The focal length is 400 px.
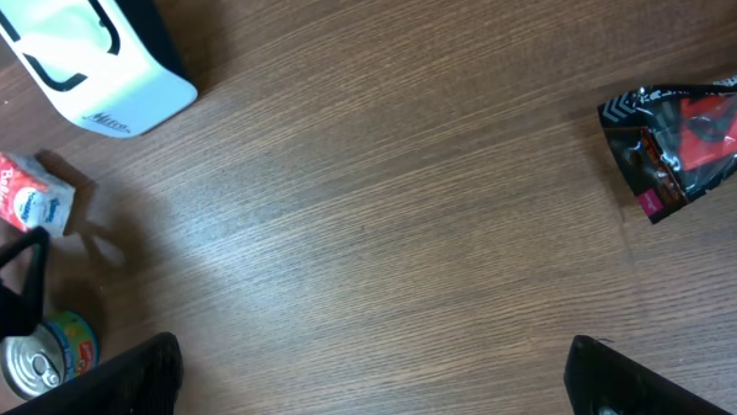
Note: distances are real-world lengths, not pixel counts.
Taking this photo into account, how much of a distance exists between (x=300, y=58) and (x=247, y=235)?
0.479ft

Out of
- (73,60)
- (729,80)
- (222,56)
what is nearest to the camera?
(729,80)

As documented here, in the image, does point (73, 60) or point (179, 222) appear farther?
point (179, 222)

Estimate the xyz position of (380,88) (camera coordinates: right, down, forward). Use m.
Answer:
(0.009, -0.088, 0.293)

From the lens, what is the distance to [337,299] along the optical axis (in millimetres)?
308

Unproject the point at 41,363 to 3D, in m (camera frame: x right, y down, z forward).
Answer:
(-0.282, 0.135, 0.345)

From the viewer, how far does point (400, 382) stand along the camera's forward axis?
0.979ft

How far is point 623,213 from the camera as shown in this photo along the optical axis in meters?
0.257

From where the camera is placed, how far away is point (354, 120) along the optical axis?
299 mm

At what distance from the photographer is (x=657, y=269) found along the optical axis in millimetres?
253

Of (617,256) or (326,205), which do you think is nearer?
(617,256)

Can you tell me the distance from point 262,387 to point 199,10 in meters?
0.314

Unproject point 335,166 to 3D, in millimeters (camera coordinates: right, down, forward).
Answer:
(-25, -31, 304)

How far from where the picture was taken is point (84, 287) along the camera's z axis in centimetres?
37.0

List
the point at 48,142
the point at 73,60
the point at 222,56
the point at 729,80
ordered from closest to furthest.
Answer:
the point at 729,80 → the point at 73,60 → the point at 222,56 → the point at 48,142

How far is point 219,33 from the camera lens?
0.324 meters

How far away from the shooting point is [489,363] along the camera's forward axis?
28.2cm

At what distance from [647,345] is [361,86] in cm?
26.3

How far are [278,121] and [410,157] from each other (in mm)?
108

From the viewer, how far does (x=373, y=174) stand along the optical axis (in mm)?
297

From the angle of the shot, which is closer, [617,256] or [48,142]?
[617,256]

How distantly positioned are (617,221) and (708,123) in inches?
2.89

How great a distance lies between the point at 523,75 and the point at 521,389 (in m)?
0.217
